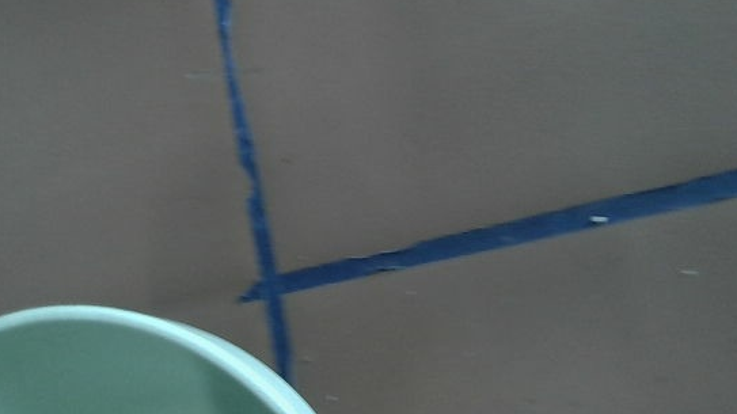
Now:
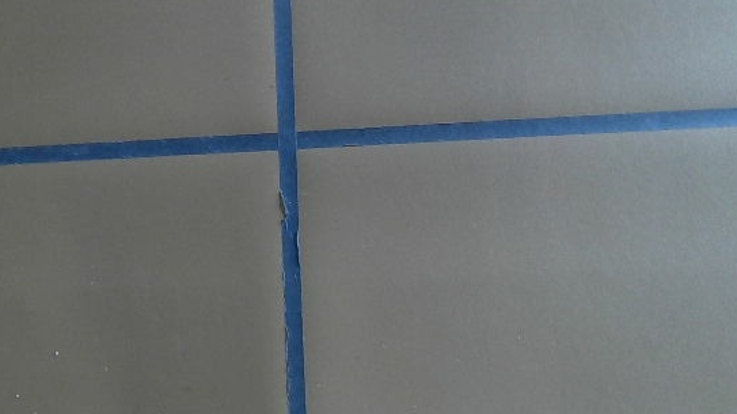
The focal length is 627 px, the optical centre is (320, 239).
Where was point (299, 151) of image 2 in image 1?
out of view
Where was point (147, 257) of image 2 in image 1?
out of view
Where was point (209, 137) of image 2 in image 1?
out of view
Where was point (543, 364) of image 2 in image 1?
out of view
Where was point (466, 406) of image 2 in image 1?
out of view
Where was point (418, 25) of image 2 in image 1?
out of view
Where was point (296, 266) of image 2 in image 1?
out of view
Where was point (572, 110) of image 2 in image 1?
out of view
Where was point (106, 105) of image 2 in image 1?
out of view
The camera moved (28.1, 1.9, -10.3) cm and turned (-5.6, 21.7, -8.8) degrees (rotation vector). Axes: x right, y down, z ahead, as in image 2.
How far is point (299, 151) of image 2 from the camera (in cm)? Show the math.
Same point in image 1: out of view, so can't triangulate
Depth by eye ≈ 35.7 cm
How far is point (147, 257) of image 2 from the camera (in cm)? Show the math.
Same point in image 1: out of view, so can't triangulate
Depth by eye ≈ 36.1 cm
